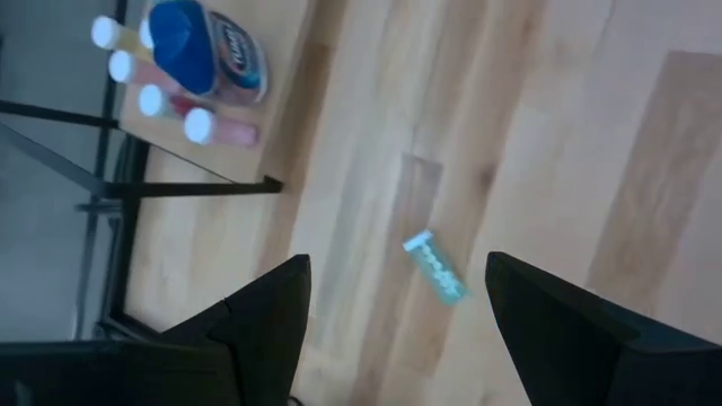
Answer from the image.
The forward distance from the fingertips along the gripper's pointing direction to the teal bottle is 0.183 m.
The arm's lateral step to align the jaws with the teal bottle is 0.051 m right.
